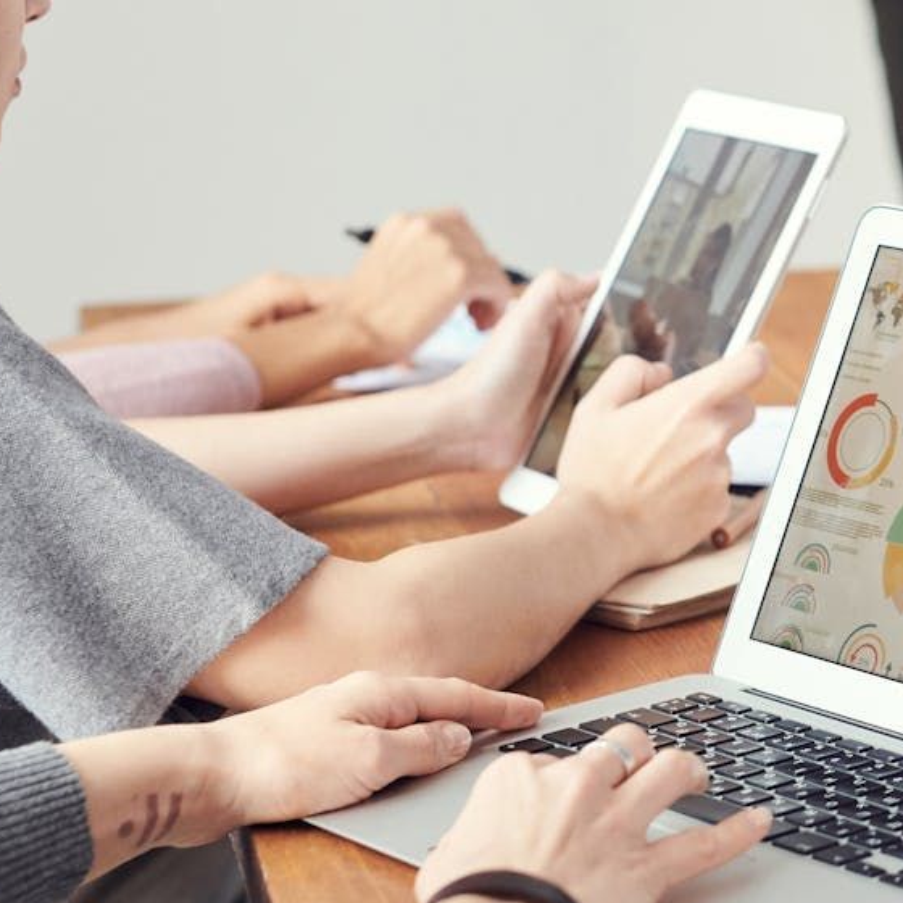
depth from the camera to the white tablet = 1.5 metres
